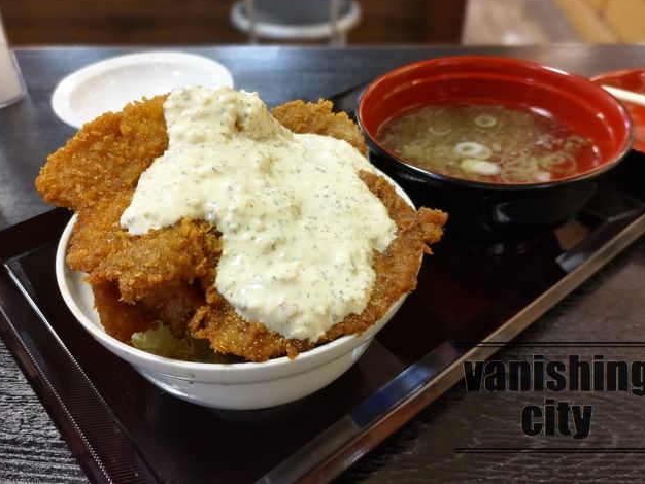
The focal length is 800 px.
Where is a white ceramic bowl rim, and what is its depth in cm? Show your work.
Position in the image: (200, 368)
Edges: (64, 300), (361, 343)
Size in pixels = sqrt((361 - 64)**2 + (343 - 300)**2) = 300 px
Actual size ~ 11.3 cm
Depth = focal length * actual size / size in pixels = 800 * 11.3 / 300 = 30.1 cm
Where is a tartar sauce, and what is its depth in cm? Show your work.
Position in the image: (267, 210)
Edges: (164, 109), (366, 303)
Size in pixels = sqrt((366 - 164)**2 + (303 - 109)**2) = 280 px
Actual size ~ 11.6 cm
Depth = focal length * actual size / size in pixels = 800 * 11.6 / 280 = 33.1 cm
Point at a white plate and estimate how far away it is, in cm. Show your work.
Position in the image: (132, 82)
Edges: (52, 101), (221, 64)
Size in pixels = sqrt((221 - 52)**2 + (101 - 64)**2) = 173 px
Actual size ~ 13.2 cm
Depth = focal length * actual size / size in pixels = 800 * 13.2 / 173 = 61.0 cm
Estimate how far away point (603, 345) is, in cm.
37.6
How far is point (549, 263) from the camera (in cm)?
41.5
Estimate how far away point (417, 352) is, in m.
0.362
